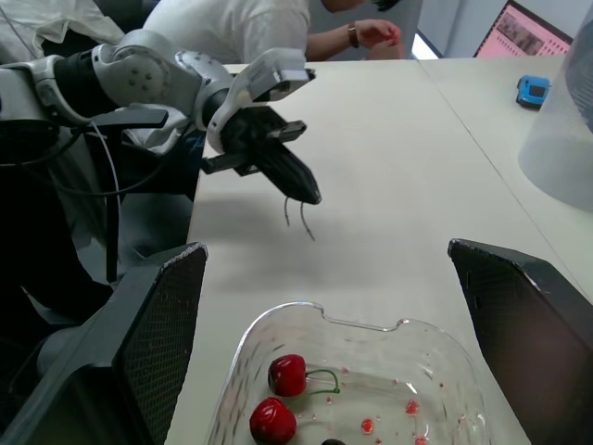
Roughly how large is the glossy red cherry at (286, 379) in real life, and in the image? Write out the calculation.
Physical size ≈ 2.9 cm
Edges: (286, 355), (286, 396)
Size in the image = 396 - 355 = 41 px
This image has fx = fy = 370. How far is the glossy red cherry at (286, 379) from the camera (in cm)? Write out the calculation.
Depth = focal length · physical size / size in the image = 370 · 2.9 / 41 = 26.2 cm
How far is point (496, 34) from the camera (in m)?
1.007
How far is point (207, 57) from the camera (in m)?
0.359
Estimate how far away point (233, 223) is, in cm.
40.8
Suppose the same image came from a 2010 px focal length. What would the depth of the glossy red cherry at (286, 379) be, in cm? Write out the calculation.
Depth = focal length · physical size / size in the image = 2010 · 2.9 / 41 = 142.2 cm
